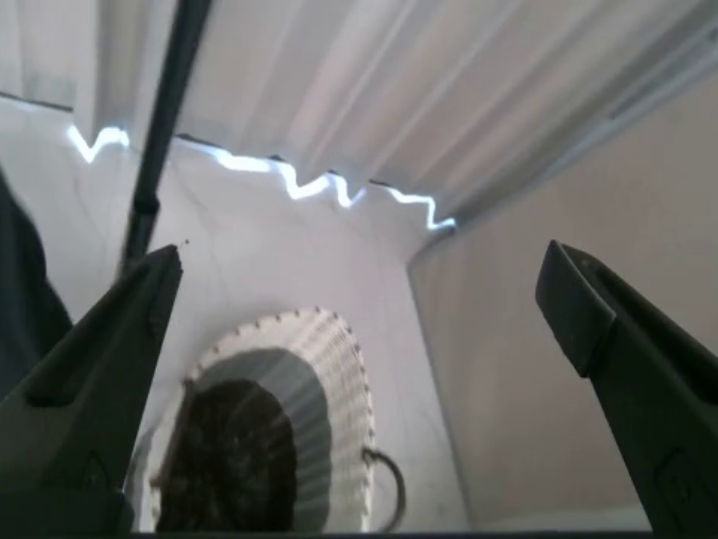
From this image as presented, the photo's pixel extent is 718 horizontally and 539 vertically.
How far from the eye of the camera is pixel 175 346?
113.2 cm

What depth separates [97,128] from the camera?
4.056ft

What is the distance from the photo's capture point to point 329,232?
1532mm

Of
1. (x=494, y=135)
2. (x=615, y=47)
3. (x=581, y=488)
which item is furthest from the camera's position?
(x=494, y=135)

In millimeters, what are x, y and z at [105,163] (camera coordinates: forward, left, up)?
(1260, 689, 286)

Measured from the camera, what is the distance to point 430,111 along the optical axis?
138.2cm

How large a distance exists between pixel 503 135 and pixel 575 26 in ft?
1.216

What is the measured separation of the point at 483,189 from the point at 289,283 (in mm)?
750

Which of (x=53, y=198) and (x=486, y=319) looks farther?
(x=486, y=319)

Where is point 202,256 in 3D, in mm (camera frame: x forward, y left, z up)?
(1271, 421, 34)

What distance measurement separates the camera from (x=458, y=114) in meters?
1.423

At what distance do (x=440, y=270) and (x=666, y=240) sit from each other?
0.643 metres

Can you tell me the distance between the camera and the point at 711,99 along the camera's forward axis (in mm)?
1009

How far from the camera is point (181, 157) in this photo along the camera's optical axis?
1.370 m

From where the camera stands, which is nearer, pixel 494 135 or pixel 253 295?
pixel 253 295

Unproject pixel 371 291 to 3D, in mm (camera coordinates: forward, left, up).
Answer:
(1514, -35, -67)

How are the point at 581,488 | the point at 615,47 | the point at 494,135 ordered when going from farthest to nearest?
the point at 494,135 → the point at 615,47 → the point at 581,488

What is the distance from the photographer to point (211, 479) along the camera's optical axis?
102.9 centimetres

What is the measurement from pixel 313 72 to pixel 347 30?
0.149 metres

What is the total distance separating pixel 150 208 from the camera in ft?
1.473

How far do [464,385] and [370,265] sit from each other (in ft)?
1.512

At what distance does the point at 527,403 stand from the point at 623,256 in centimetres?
41.5

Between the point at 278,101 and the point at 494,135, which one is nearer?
the point at 278,101
